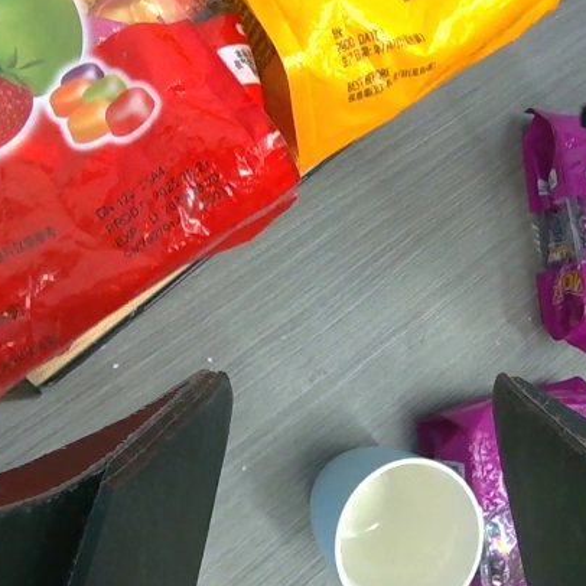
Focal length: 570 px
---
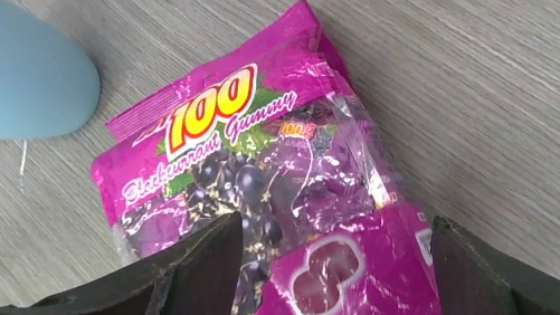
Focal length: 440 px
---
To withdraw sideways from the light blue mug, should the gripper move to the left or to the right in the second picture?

right

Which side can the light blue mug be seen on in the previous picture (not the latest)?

right

